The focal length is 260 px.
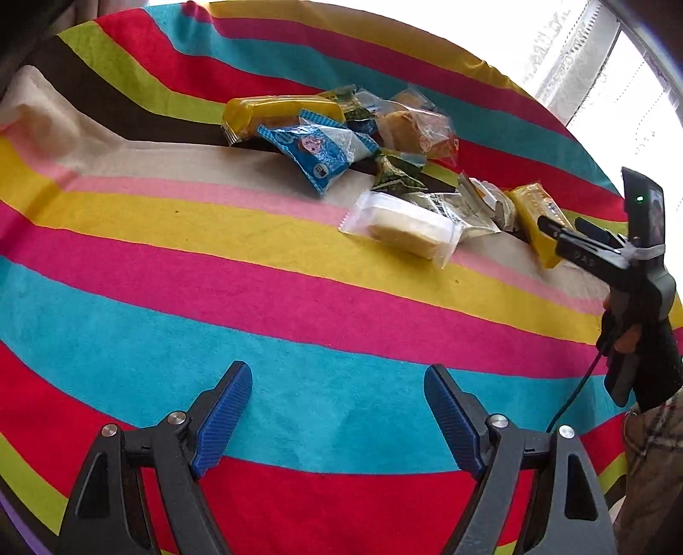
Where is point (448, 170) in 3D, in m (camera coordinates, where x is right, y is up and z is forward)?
(0.141, 0.156, 0.286)

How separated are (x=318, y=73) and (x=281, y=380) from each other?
0.358 m

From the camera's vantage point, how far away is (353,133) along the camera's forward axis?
0.202 metres

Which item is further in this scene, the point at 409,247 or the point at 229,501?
the point at 409,247

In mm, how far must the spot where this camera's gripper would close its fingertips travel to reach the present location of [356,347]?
15

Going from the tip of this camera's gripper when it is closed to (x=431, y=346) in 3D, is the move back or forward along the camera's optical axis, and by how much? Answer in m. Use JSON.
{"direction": "forward", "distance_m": 0.021}

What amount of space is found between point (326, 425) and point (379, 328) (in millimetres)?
62

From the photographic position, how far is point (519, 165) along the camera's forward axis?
28.1cm

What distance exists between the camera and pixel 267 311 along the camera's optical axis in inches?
5.39

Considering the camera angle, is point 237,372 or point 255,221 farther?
point 255,221

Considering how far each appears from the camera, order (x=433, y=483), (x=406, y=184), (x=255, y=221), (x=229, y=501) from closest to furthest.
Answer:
(x=229, y=501), (x=433, y=483), (x=255, y=221), (x=406, y=184)

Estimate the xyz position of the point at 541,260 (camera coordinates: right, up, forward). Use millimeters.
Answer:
(234, 38, 232)

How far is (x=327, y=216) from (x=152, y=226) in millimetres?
126

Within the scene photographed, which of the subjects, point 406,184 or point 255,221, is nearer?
point 255,221

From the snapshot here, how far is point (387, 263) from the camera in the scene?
0.176 metres

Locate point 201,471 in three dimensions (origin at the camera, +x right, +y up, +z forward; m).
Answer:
(-0.039, -0.051, 0.055)

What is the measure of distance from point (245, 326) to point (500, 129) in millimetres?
402

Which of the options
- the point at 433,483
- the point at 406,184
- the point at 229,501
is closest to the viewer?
the point at 229,501

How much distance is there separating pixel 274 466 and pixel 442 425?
76 millimetres

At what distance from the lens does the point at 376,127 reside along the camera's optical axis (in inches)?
9.77

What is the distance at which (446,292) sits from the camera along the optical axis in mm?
177

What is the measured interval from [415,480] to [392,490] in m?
0.014

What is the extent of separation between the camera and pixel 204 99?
0.221m

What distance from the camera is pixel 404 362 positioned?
142mm

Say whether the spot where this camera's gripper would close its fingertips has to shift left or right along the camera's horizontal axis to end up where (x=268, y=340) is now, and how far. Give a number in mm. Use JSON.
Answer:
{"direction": "left", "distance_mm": 35}

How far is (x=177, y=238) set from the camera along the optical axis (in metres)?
0.145

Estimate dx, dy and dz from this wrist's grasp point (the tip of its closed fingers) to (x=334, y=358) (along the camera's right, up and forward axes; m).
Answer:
(-0.001, 0.001, 0.003)
